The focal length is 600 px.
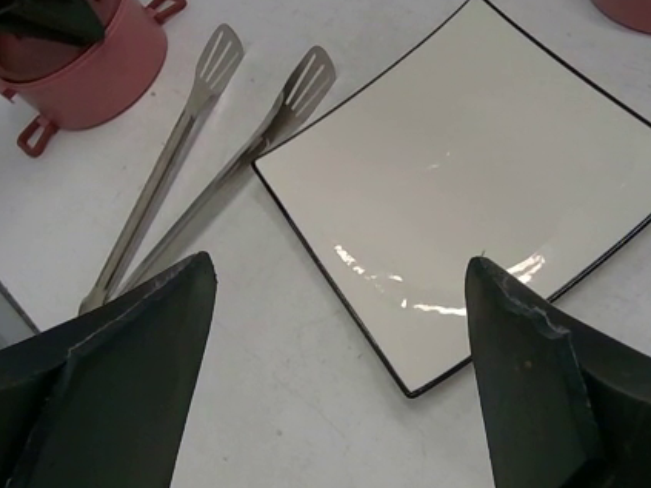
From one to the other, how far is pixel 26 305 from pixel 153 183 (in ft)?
0.458

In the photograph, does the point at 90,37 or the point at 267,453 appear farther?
the point at 90,37

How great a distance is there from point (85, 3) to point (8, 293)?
0.820ft

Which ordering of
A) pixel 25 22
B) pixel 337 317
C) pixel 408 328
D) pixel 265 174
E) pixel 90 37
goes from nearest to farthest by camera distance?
pixel 408 328 < pixel 337 317 < pixel 265 174 < pixel 25 22 < pixel 90 37

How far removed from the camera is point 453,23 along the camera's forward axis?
43.5 centimetres

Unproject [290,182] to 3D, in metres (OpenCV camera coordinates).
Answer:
(-0.025, -0.044, 0.430)

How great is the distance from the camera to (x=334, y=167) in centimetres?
42.5

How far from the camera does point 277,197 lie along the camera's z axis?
428mm

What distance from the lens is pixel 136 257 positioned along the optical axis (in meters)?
0.482

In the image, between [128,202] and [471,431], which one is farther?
[128,202]

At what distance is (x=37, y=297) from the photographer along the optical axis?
1.646 feet

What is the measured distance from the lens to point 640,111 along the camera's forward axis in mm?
372

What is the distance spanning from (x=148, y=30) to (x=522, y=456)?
540 mm

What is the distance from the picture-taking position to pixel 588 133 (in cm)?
36.3

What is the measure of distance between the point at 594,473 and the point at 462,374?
284mm

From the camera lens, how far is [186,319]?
13.2 centimetres

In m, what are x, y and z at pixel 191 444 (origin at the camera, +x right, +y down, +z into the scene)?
(-0.084, 0.125, 0.393)

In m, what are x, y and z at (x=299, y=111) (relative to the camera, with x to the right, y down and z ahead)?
(-0.020, -0.104, 0.470)

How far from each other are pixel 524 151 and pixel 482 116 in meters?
0.042

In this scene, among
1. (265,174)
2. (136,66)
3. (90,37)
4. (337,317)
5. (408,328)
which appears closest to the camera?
(408,328)

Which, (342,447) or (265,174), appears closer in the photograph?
(342,447)

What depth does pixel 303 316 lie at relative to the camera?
1.318 ft

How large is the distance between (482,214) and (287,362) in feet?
0.508
